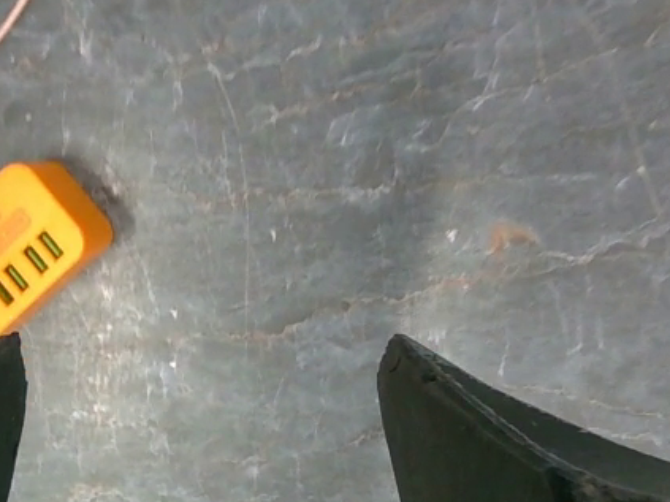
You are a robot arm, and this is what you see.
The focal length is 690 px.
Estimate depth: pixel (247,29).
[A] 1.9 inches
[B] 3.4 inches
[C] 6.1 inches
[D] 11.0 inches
D

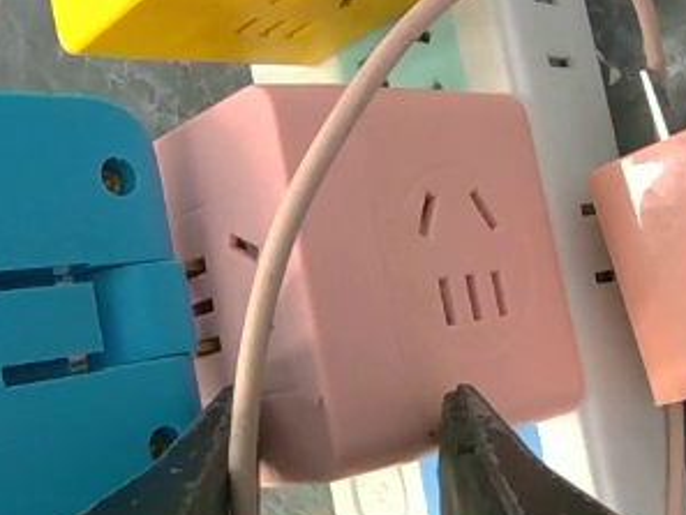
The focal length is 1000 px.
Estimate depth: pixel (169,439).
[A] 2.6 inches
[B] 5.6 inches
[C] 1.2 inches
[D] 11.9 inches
B

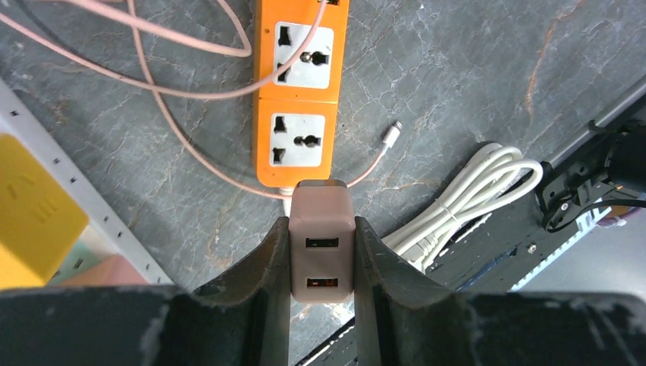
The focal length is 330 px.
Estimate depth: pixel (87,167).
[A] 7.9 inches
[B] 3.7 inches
A

